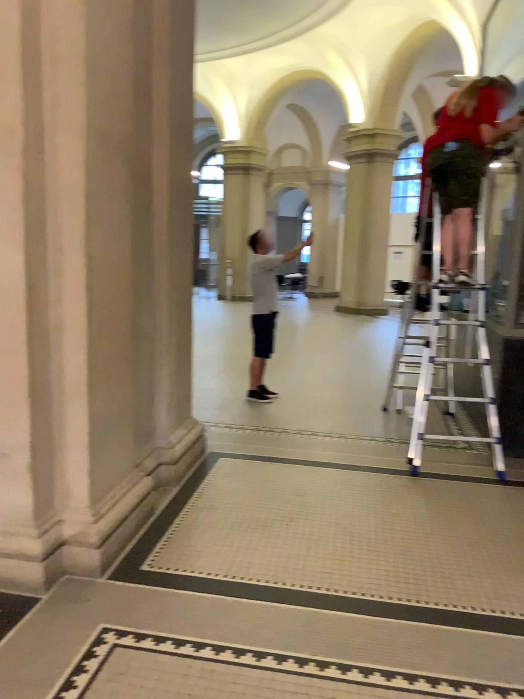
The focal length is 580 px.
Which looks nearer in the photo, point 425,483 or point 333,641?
point 333,641

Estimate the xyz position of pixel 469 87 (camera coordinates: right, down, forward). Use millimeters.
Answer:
(1455, -1833, 4090)

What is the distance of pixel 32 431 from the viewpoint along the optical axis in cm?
255

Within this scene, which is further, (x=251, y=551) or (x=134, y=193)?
(x=134, y=193)

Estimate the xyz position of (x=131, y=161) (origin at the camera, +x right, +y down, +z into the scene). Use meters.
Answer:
(-0.73, -1.02, 3.19)

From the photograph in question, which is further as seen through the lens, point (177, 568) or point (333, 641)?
point (177, 568)

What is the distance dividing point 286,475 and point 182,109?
2.50 meters

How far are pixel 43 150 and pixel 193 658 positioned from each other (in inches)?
83.5

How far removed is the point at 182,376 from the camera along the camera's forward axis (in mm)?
4219

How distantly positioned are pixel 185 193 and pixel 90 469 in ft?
6.37

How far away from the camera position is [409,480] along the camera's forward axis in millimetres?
3961

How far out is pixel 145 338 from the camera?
138 inches

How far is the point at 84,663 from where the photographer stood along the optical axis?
211 centimetres

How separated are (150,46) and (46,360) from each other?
6.40ft

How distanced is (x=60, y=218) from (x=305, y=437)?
286 cm

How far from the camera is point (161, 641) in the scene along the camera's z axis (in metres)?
2.25

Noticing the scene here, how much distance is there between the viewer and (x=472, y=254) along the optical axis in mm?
4391

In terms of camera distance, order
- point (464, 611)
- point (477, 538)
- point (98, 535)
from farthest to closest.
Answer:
point (477, 538), point (98, 535), point (464, 611)

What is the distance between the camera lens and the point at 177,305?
3938 mm

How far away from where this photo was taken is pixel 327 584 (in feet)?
8.77

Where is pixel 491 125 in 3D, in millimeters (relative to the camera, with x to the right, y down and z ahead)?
(1594, -1549, 4051)

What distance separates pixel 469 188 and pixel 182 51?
220 centimetres

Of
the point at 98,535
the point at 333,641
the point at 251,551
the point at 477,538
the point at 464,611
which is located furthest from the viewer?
the point at 477,538
